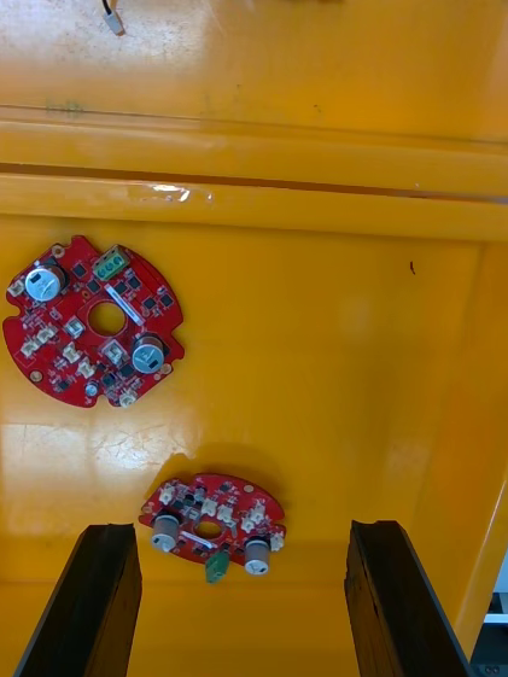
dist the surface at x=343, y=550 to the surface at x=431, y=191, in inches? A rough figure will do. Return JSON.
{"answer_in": 10}
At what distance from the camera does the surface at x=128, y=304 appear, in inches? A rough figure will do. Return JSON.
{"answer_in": 10}
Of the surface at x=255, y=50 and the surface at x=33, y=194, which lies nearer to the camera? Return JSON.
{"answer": "surface at x=33, y=194"}
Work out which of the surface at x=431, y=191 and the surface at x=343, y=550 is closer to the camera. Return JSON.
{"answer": "surface at x=431, y=191"}
